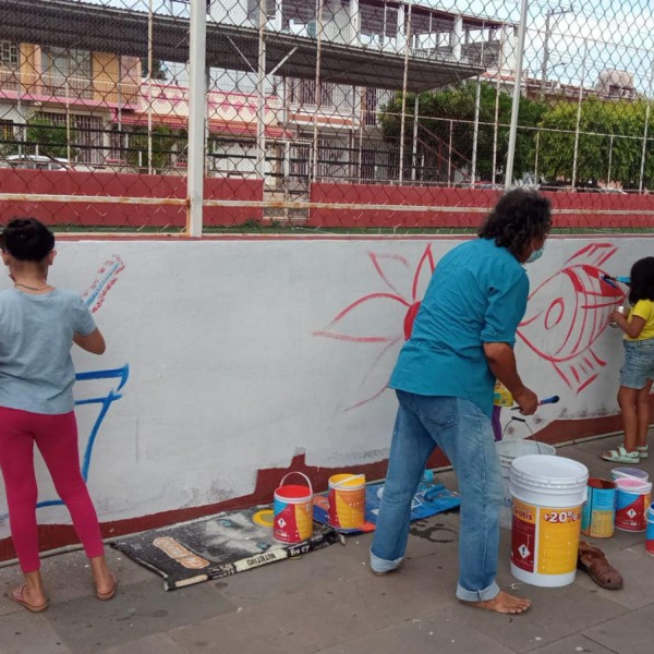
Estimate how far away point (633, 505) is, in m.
4.20
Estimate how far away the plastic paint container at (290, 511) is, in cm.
378.1
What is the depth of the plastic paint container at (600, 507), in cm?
409.0
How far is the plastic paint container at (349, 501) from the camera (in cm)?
400.0
